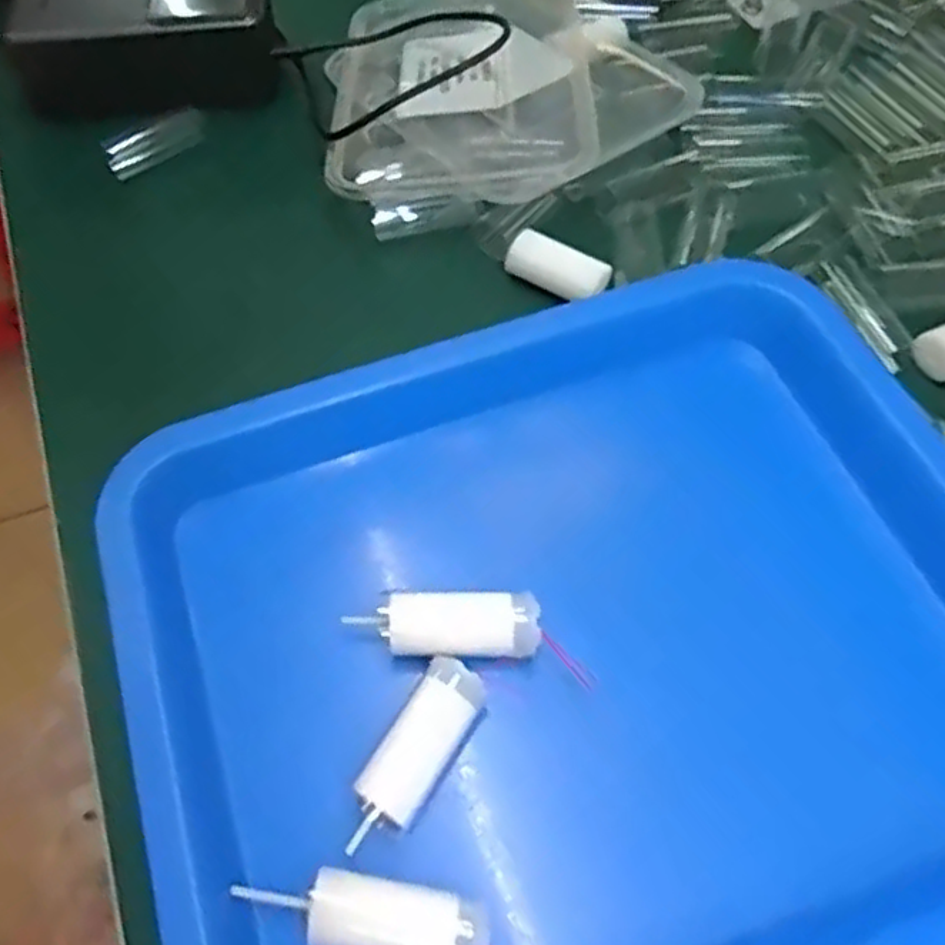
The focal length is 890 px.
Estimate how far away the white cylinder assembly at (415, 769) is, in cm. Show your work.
Edge pixels: (469, 669), (349, 857)
Real span: about 6.8 cm
Apparent span = sqrt((469 - 349)^2 + (857 - 669)^2) = 223 px
Depth = focal length * real span / apparent span = 890 * 6.8 / 223 = 27.1 cm
